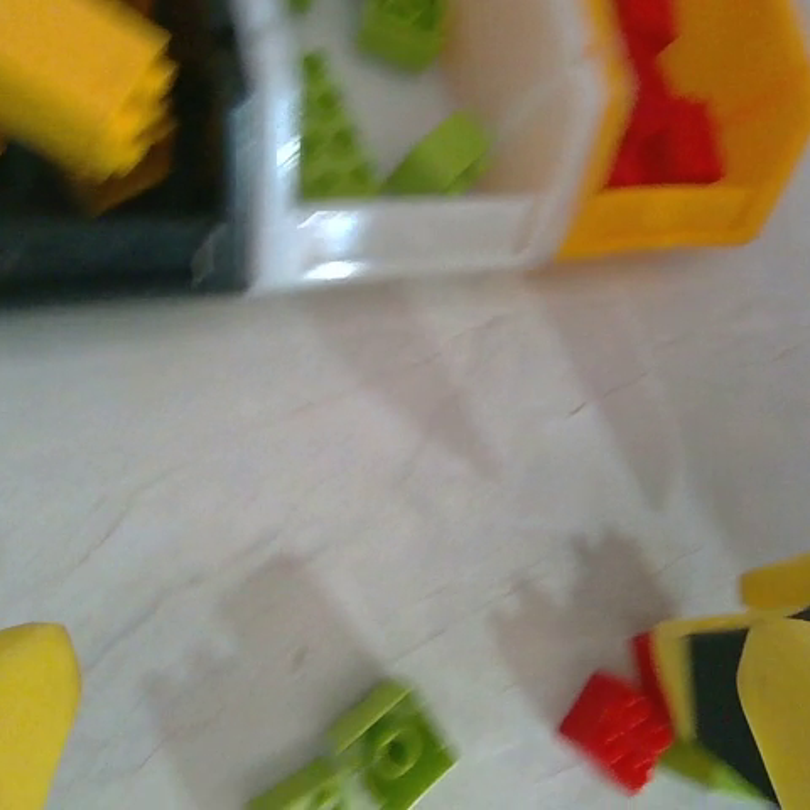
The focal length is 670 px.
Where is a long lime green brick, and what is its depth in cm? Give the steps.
Position in the image: (387, 741)
Opposite edges: (360, 777), (426, 712)
Size in pixels = sqrt((426 - 360)^2 + (777 - 712)^2) = 93 px
True size ≈ 3.0 cm
Depth = focal length * true size / size in pixels = 670 * 3.0 / 93 = 21.6 cm
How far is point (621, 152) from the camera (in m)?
0.28
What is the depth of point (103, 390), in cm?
22.4
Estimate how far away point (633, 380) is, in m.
0.31
